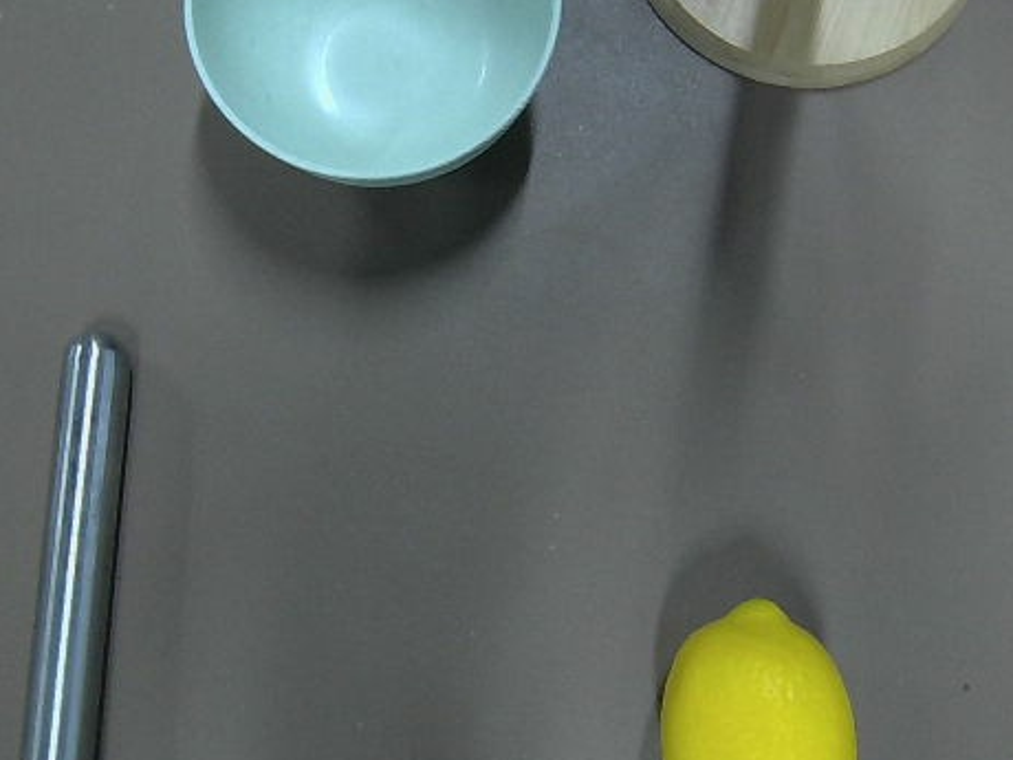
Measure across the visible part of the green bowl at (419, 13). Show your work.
Physical size ~ 13.3 cm
Opposite edges: (186, 13), (560, 13)
Size in the image = 560 - 186 = 374 px
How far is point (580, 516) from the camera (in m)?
0.390
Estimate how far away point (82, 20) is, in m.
0.420
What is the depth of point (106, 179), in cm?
41.0
